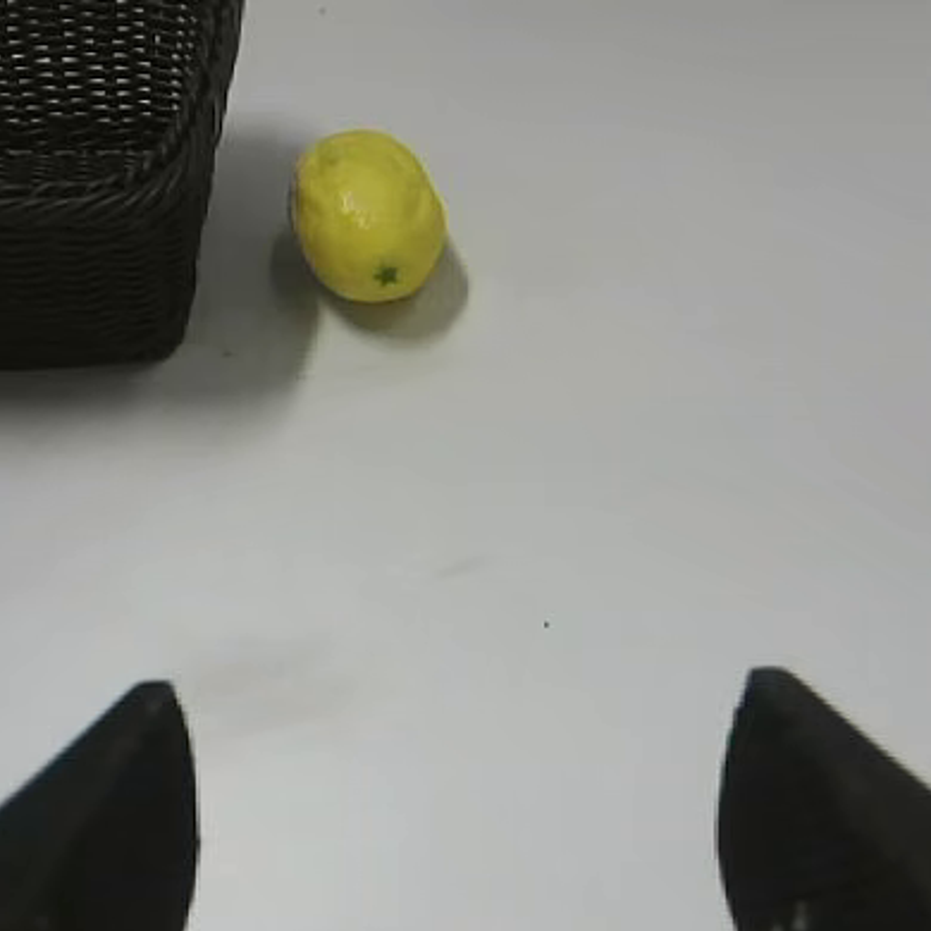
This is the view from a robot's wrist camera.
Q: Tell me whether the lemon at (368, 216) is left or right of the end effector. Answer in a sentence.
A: The answer is left.
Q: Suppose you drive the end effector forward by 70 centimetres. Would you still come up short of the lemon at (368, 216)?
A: no
